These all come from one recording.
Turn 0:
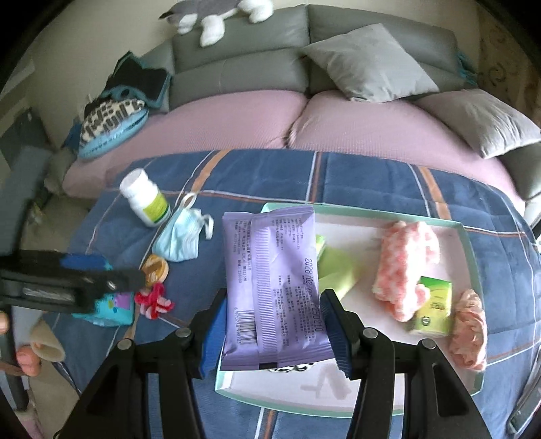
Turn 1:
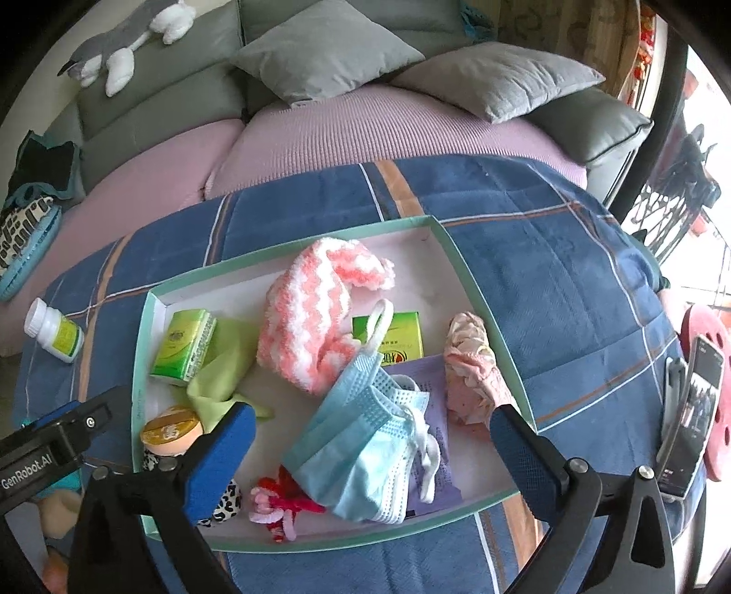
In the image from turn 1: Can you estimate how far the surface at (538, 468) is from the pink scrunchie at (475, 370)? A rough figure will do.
Around 8 centimetres.
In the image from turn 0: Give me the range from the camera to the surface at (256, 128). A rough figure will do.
That's 51 centimetres.
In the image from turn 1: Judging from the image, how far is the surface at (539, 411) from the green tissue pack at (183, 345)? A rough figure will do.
That's roughly 27 centimetres.
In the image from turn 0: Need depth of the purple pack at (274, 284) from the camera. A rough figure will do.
Approximately 10 centimetres.
